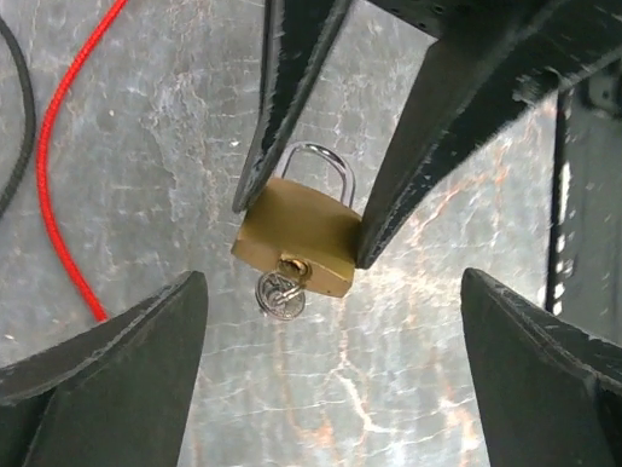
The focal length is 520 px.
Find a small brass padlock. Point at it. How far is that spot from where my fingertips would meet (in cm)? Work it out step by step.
Where the fingertips would meet: at (332, 282), depth ≈ 14.9 cm
Small brass padlock: at (297, 238), depth ≈ 15.4 cm
Forward = object depth - fingertip depth = 15.4 - 14.9 = 0.5 cm
Right of the fingertips ≈ -1.0 cm
Down from the fingertips ≈ -1.2 cm
Straight-line distance = √(forward² + right² + down²) = √(0.5² + (-1.0)² + (-1.2)²) = 1.6 cm
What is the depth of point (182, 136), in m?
0.322
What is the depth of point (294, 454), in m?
0.292
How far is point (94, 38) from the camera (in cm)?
32.1
